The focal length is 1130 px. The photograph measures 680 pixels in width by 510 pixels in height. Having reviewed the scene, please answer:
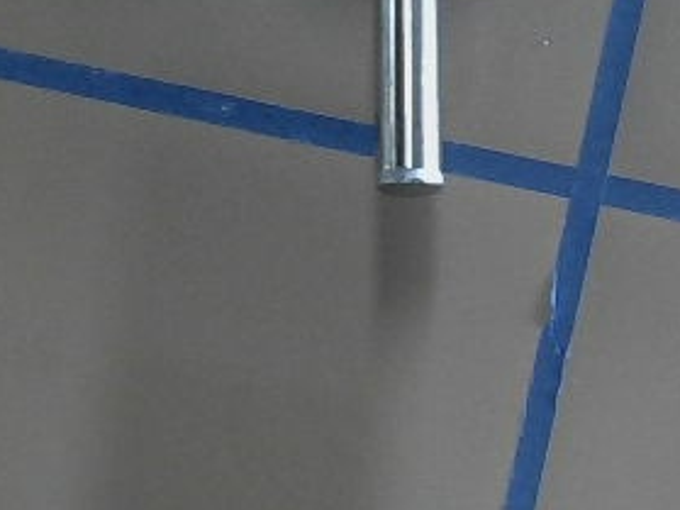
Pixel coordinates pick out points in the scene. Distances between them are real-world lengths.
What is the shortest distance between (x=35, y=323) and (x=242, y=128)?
9.2 cm

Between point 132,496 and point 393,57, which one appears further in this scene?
point 132,496

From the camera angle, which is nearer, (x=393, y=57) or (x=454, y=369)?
(x=393, y=57)

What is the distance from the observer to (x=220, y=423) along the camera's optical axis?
36.8 centimetres

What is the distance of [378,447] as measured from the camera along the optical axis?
0.36 m

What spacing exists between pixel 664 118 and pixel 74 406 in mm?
210

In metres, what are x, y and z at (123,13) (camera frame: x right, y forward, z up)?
(-0.067, 0.378, 0.076)

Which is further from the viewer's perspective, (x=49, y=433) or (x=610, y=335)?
(x=49, y=433)

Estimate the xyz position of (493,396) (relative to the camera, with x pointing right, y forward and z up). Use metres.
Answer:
(0.049, 0.354, -0.045)

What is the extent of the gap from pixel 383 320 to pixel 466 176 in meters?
0.05

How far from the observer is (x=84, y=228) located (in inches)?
14.87

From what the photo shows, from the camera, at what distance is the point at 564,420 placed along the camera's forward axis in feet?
1.15

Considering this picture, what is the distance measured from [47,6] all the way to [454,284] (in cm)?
15.6

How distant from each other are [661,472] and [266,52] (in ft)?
0.60

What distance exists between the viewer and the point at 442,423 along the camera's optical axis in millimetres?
356

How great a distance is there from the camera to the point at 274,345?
0.37 m

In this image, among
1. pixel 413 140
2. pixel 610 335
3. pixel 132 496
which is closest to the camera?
pixel 413 140

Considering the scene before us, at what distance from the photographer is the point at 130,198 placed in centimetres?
37.6

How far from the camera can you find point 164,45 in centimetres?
37.6

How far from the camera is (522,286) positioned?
1.161 ft

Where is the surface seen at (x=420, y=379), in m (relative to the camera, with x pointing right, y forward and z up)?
(0.025, 0.358, -0.040)

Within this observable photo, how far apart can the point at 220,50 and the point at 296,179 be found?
4.7 centimetres

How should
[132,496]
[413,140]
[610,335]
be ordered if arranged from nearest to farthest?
1. [413,140]
2. [610,335]
3. [132,496]
